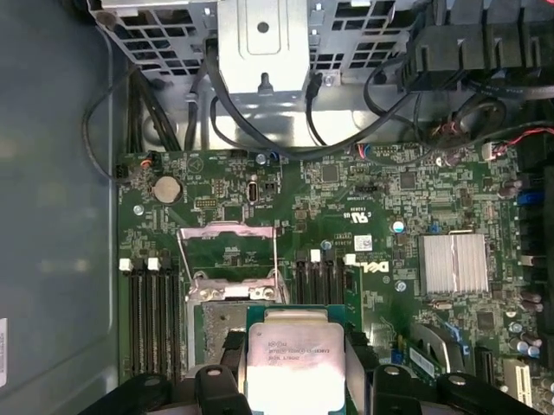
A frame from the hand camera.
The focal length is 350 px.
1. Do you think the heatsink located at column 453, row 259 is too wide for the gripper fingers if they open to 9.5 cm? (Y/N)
N
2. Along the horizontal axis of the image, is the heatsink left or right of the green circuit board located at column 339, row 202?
right
